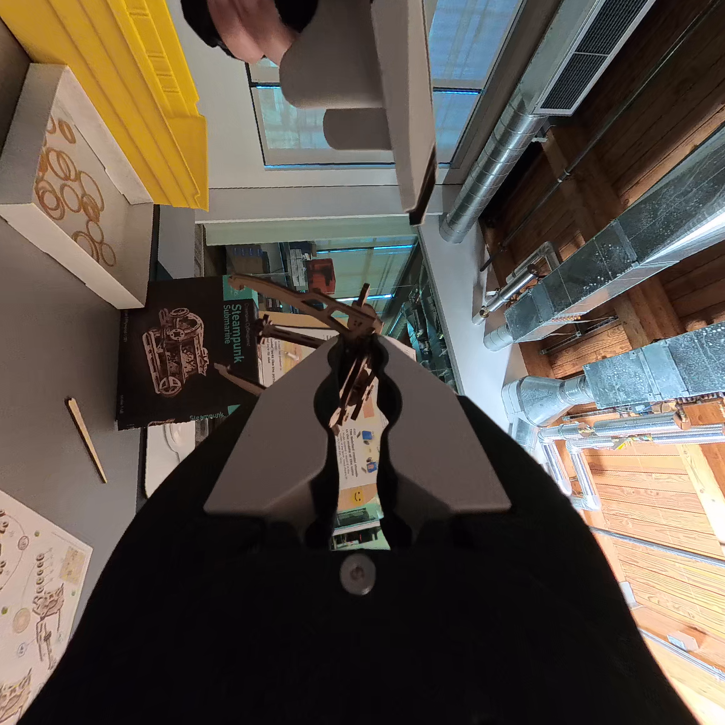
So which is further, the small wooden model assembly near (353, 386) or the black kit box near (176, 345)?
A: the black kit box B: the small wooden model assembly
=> A
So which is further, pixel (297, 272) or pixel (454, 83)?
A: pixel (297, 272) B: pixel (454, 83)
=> A
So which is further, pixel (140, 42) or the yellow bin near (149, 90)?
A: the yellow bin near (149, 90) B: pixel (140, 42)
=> B
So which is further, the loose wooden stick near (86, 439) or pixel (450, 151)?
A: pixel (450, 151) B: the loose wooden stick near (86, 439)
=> A
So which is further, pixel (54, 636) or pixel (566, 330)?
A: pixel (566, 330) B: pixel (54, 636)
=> A
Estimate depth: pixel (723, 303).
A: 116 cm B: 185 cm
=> B
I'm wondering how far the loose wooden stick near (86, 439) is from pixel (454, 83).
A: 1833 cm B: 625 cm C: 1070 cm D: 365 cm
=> D
